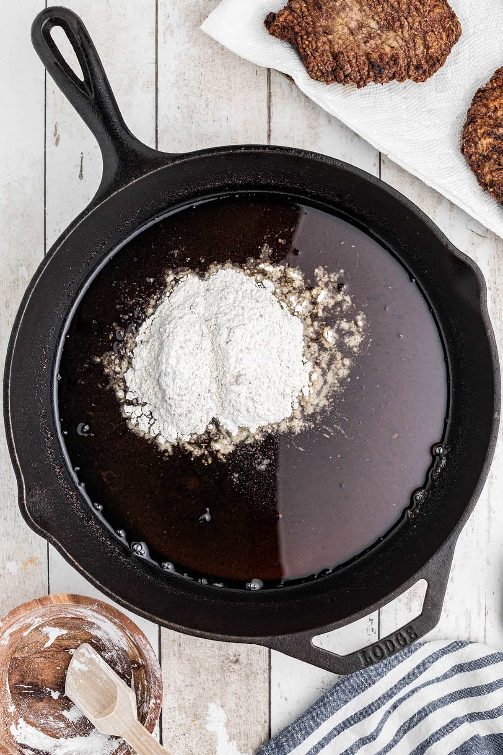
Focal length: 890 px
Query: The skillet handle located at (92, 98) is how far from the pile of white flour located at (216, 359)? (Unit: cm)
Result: Around 18.8 centimeters.
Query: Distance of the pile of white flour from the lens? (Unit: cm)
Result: Maybe 61.4 centimeters.
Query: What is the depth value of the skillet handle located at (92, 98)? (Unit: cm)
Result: 56.4 centimeters, roughly.
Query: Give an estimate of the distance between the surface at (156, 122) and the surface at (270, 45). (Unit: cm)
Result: That's roughly 9.8 centimeters.
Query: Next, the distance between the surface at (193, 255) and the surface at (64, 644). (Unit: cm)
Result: The distance is about 29.5 centimeters.
